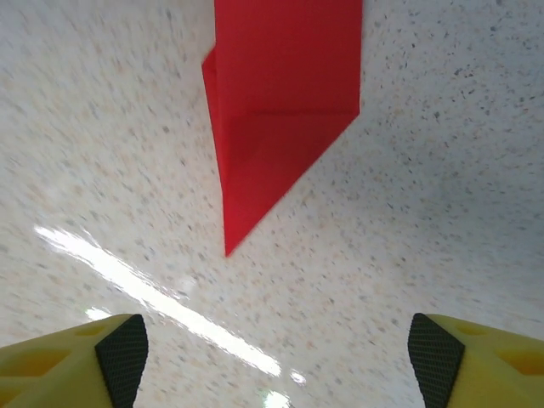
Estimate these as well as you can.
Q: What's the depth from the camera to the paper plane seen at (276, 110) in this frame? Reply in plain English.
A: The z-distance from the camera to the paper plane seen at (276, 110) is 21.4cm.
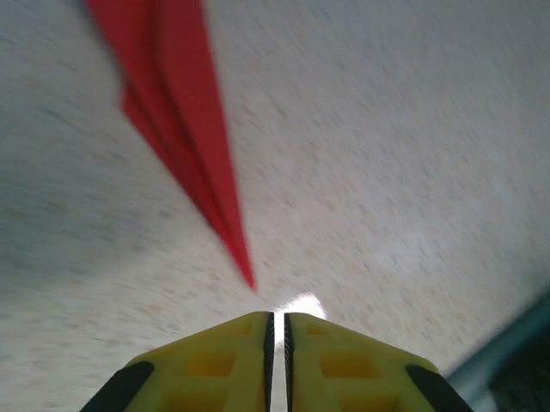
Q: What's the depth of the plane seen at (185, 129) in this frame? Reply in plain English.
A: The z-distance from the camera to the plane seen at (185, 129) is 18.8cm.
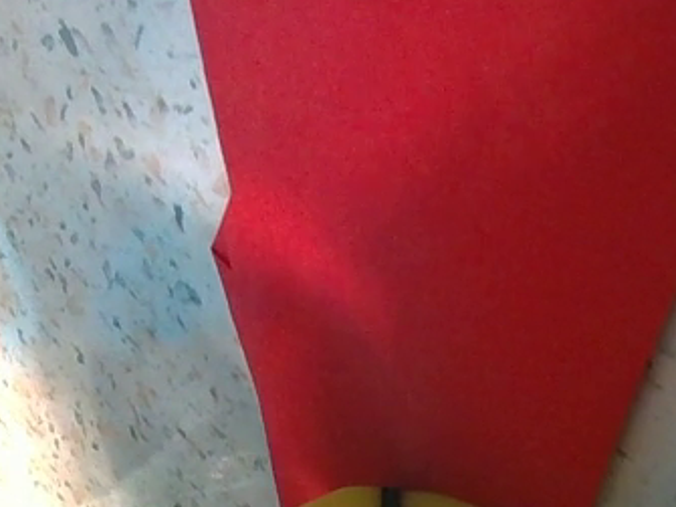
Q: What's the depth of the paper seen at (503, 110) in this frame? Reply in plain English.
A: The z-distance from the camera to the paper seen at (503, 110) is 6.6cm.
